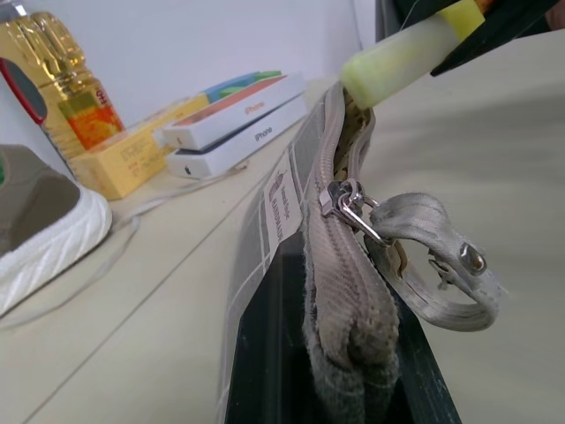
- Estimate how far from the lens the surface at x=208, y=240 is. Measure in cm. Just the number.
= 27.7
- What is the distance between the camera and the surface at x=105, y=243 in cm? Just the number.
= 33.1
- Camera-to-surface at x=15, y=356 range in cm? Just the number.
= 23.0
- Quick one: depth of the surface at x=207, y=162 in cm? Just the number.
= 37.6
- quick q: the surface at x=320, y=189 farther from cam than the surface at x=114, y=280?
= no
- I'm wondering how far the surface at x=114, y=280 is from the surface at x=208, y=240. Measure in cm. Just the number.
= 7.9
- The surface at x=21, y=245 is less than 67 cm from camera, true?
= yes
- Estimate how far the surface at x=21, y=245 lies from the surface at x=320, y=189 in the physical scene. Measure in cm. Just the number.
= 30.0
